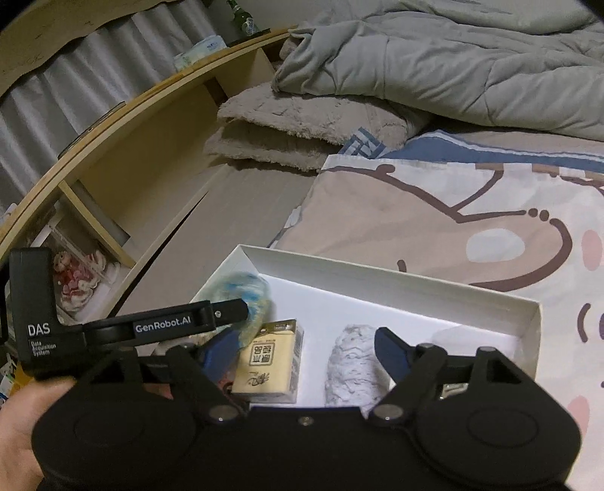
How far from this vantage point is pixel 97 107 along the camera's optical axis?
58.9cm

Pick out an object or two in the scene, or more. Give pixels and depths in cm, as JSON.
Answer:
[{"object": "tan printed packet", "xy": [270, 361], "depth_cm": 23.0}, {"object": "white shallow box", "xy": [378, 274], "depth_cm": 23.3}, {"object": "cartoon-print pillow", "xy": [472, 212], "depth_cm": 28.3}, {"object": "wooden shelf headboard", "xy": [125, 151], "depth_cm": 65.3}, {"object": "white fuzzy roll", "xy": [353, 368], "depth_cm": 18.5}, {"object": "grey duvet", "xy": [453, 64], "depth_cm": 34.8}]

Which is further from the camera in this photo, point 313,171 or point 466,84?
point 313,171

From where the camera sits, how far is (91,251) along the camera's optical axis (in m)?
0.516

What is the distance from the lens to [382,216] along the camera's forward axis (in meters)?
0.341

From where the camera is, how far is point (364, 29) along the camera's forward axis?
1.327 feet

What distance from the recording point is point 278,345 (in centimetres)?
23.9

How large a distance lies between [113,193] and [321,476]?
2.805 ft

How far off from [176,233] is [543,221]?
65.5cm

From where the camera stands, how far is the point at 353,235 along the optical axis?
0.340m

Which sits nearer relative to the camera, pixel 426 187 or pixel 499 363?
pixel 499 363

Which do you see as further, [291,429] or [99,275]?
[99,275]

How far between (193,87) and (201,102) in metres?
0.070

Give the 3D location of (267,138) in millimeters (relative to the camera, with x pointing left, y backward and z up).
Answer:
(90, -573, 272)

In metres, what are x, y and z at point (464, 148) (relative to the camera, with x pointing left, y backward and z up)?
(-0.229, -0.342, 0.167)

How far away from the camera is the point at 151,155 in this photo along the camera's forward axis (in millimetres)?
726

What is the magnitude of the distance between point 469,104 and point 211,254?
529 mm

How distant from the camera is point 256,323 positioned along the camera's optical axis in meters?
0.253
